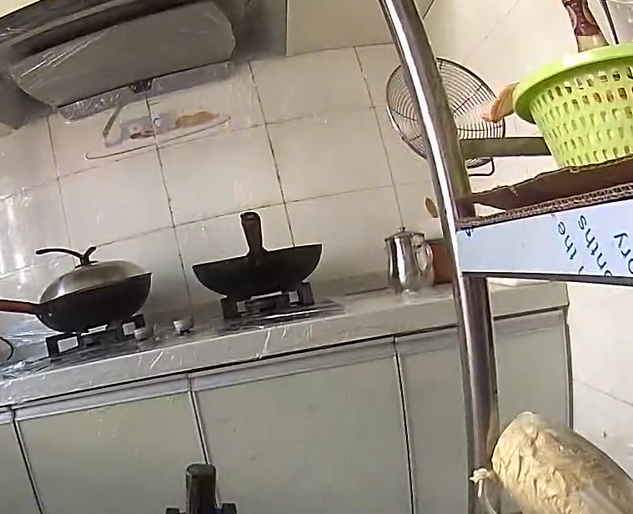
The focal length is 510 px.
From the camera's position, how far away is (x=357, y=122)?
4.996ft

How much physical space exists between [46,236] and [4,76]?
1.735ft

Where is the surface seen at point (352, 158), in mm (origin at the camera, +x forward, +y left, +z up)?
(1516, -113, 293)

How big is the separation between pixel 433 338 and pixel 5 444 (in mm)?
895

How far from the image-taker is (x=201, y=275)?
119.0cm

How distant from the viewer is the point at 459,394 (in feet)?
3.103

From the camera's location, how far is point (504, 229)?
375mm

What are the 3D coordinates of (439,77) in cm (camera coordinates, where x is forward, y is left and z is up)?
(48.8, -12.7, 18.4)

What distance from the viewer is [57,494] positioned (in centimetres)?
87.8

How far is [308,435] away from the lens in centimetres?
92.3

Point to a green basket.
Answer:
[630,103]

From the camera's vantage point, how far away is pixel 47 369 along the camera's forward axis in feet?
3.015

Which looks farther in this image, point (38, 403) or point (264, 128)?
point (264, 128)

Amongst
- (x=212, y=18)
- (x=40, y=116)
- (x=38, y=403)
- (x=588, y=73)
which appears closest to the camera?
(x=588, y=73)

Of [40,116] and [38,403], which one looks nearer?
[38,403]

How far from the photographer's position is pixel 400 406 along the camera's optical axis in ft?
3.074

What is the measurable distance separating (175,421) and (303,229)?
2.440 feet

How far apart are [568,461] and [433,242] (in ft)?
2.848
